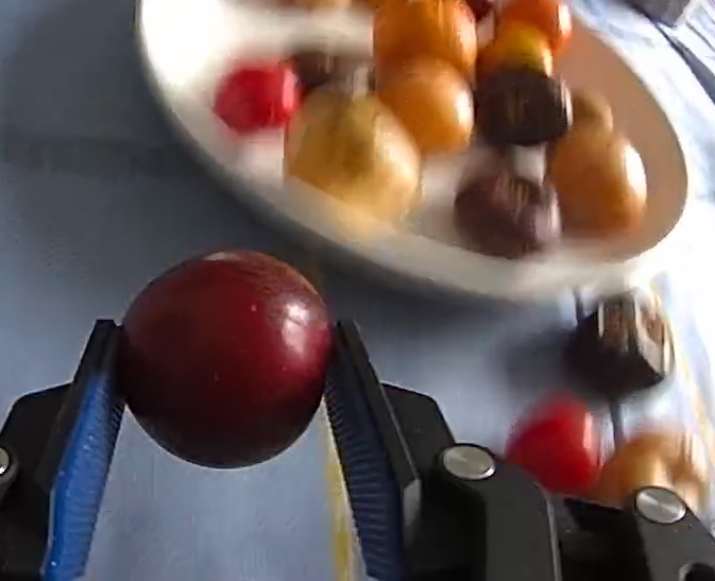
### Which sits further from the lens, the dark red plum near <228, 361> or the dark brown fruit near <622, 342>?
The dark brown fruit

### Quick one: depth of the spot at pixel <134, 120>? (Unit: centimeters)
Roughly 23.5 cm

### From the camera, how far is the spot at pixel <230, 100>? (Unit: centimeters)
Roughly 21.6 cm

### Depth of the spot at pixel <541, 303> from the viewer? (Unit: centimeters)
Roughly 24.4 cm

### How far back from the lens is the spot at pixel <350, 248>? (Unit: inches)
Roughly 7.4 in

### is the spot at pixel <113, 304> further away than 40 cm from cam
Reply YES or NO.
NO

